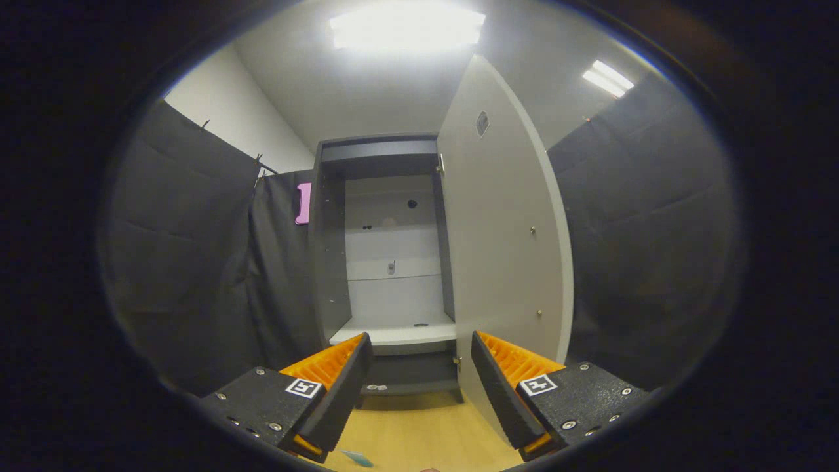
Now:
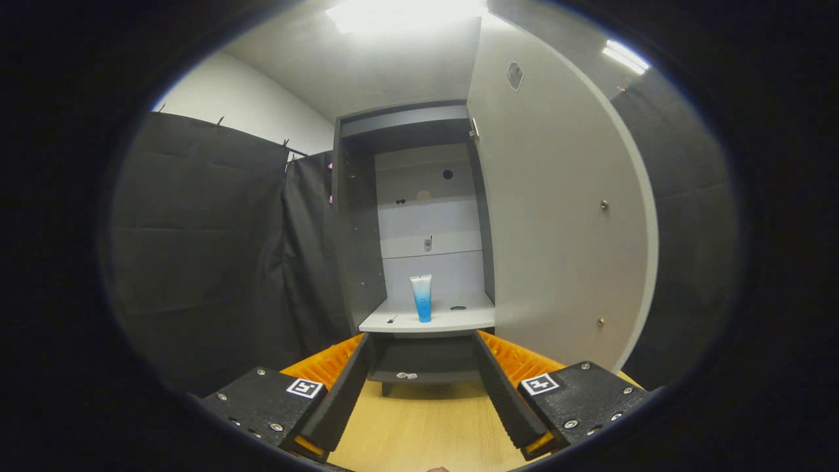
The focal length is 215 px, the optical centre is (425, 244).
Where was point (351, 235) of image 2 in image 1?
[323, 255]
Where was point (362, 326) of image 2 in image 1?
[332, 340]
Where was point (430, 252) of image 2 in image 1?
[393, 275]
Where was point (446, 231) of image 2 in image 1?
[408, 257]
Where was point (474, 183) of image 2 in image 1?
[436, 214]
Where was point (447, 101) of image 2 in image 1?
[420, 136]
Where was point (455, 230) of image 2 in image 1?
[416, 255]
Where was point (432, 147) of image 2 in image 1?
[400, 177]
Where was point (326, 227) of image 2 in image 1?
[290, 247]
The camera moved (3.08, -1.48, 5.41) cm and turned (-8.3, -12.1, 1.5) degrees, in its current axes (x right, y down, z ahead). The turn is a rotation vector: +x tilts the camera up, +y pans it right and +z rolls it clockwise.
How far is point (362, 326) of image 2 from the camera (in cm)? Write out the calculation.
Match in image 1: (332, 340)
Lens distortion: too large to triangulate
Depth by eye ≈ 45.3 cm
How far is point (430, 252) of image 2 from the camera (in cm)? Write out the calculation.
Match in image 1: (393, 275)
Lens distortion: small
Without the rotation = (393, 275) rotated by (8.3, 12.1, -1.5) degrees = (439, 244)
Parallax in x = 439 − 430 = 9 px, too small to triangulate
Depth by eye ≈ 70.1 cm
